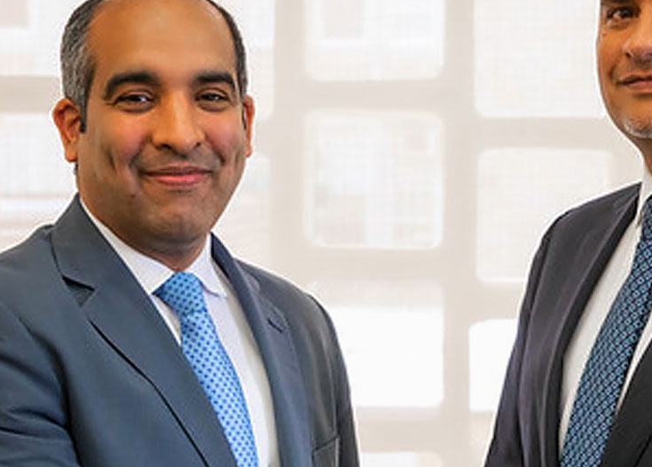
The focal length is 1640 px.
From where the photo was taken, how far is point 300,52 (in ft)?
10.7

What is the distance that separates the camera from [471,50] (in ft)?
10.7

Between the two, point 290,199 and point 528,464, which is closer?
point 528,464

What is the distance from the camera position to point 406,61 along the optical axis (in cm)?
328

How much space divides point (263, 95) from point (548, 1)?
0.60 meters

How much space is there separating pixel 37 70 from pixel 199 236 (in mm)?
1229

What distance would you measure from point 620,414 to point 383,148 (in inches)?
49.9

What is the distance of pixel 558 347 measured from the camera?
229 cm

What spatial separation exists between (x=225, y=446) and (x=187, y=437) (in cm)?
5

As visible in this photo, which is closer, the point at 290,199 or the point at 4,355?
the point at 4,355

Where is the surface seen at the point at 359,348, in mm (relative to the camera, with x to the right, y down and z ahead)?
(66, 232, 3302)

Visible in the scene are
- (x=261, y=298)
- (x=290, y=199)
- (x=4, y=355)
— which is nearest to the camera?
(x=4, y=355)

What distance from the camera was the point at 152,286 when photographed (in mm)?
2188

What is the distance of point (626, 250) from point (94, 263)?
762 millimetres

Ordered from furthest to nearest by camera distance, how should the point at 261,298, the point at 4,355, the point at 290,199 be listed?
1. the point at 290,199
2. the point at 261,298
3. the point at 4,355

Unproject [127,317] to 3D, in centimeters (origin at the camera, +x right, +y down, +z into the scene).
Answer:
(-25, 11, 209)

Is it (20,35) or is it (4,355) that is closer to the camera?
(4,355)

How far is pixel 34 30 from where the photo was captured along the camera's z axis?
10.8 ft

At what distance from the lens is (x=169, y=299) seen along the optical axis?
7.20 feet

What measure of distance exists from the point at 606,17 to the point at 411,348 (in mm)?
1159

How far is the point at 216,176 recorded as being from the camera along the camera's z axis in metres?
2.17

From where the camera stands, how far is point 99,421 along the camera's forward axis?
202 cm

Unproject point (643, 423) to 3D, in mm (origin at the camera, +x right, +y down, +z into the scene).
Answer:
(404, 243, 2069)
